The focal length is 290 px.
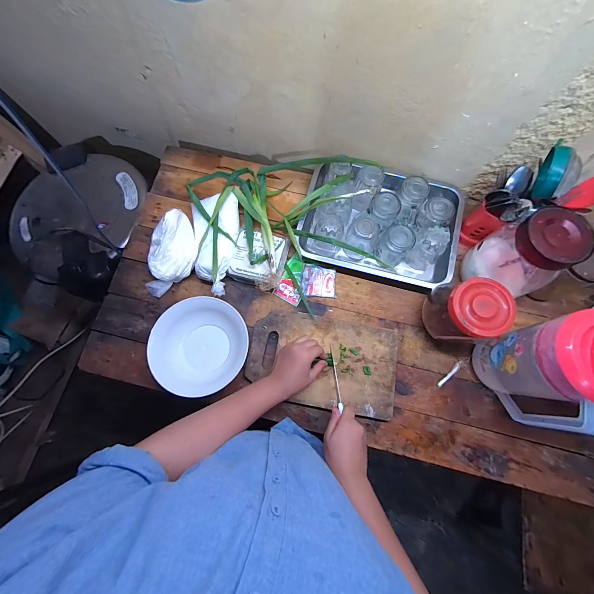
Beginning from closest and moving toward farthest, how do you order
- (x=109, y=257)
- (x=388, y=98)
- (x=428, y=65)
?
(x=428, y=65) → (x=388, y=98) → (x=109, y=257)

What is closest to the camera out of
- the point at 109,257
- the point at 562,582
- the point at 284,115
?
the point at 284,115

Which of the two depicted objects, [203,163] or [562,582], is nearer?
[203,163]

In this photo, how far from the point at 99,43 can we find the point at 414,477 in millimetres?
1704

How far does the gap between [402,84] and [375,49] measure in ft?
0.242

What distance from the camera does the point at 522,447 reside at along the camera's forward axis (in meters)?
0.548

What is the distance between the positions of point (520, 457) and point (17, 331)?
1.691 meters

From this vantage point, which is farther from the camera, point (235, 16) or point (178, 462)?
point (235, 16)

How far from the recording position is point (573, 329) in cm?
38.2

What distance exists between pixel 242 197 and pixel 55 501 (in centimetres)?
57.4

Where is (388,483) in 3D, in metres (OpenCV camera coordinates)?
(0.383, 0.784, 1.197)

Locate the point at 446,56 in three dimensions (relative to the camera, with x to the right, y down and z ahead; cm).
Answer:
(22.7, -36.6, 43.5)

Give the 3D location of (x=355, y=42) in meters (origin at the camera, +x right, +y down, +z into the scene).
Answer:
(0.092, -0.400, 0.447)

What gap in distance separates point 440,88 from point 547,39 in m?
0.137

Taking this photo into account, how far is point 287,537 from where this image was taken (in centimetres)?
23.9

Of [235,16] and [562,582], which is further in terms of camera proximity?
[562,582]

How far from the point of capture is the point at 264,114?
0.632 m

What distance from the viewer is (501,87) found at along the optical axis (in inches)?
17.71

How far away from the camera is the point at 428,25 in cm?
40.6

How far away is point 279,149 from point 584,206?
630 mm

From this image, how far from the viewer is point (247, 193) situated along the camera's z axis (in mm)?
661

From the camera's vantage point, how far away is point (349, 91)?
524 millimetres

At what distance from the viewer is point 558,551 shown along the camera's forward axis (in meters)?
0.840
